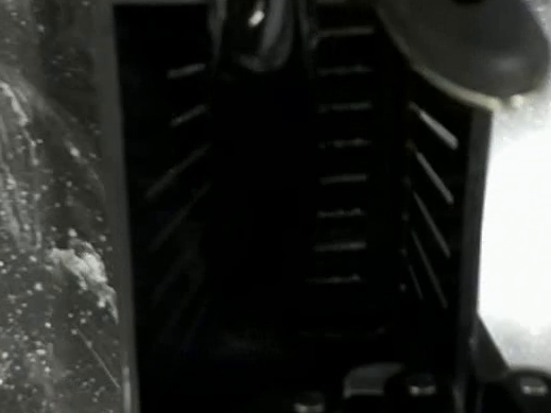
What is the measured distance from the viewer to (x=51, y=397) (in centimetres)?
29.9

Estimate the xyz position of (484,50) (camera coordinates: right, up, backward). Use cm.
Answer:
(2.8, 2.1, -10.6)

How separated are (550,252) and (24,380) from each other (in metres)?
0.216

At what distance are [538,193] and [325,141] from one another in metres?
0.153

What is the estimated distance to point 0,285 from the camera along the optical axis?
296mm

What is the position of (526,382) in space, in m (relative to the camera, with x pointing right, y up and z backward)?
(0.041, -0.029, -0.126)

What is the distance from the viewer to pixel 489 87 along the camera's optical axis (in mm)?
104

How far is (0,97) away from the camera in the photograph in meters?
0.293

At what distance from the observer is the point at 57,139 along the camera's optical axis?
0.296 metres

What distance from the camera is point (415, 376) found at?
0.418ft

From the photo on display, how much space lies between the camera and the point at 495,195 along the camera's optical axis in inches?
12.40

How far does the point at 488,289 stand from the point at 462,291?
0.189 m

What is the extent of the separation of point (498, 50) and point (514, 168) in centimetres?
22.1

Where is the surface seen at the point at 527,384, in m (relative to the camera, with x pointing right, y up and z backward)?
(0.041, -0.029, -0.125)

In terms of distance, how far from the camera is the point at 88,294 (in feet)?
0.982

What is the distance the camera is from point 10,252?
0.295 m
